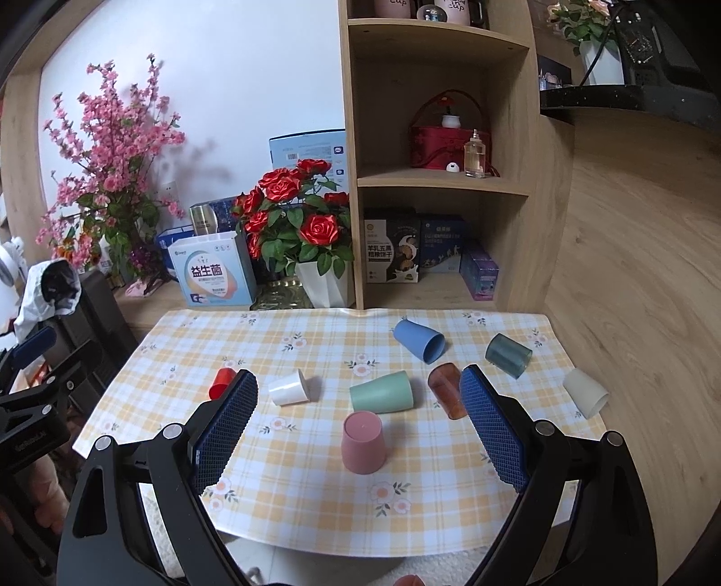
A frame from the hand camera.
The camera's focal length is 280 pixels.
Operator: To narrow the gap between the blue cup at (x=426, y=345) and the white cup at (x=289, y=389) by nudging only the white cup at (x=289, y=389), which side of the white cup at (x=289, y=389) do you touch, left or right, in the camera's view?
[A] left
[B] right
Robot: [A]
Operator: Assuming the lens faces south, is the white cup at (x=289, y=389) west or east of the blue cup at (x=426, y=345)?
[A] east
[B] west
Robot: [A]
Operator: Scanning upward from the bottom edge of the image, which of the blue cup at (x=426, y=345) or the pink cup at (x=364, y=444) do you hit last?
[A] the blue cup
[B] the pink cup
Robot: [A]
